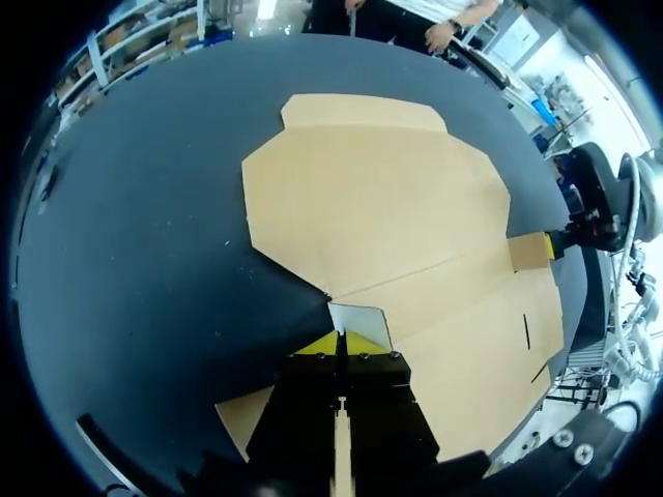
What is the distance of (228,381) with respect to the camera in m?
0.100

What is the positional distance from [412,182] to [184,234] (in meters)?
0.177

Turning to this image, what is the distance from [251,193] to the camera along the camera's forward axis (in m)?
0.134

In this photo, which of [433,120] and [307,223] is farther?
[433,120]

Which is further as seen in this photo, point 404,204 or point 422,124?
point 422,124

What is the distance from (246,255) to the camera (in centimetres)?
12.3

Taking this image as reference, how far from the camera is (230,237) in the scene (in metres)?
0.124

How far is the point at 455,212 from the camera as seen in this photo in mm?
173

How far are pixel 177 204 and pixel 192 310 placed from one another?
75mm

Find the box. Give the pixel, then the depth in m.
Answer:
(373, 207), 0.152 m

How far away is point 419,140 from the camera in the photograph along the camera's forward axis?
19.0 cm

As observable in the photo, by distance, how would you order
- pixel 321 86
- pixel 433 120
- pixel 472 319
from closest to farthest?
1. pixel 472 319
2. pixel 321 86
3. pixel 433 120

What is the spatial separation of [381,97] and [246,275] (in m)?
0.231

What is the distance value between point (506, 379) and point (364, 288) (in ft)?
0.600

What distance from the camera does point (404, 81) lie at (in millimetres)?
231

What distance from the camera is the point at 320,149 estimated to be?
0.512 ft

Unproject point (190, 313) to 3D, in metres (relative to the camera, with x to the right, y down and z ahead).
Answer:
(-0.091, 0.034, 0.105)

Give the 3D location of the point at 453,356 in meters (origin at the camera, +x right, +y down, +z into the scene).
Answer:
(0.085, 0.077, 0.138)
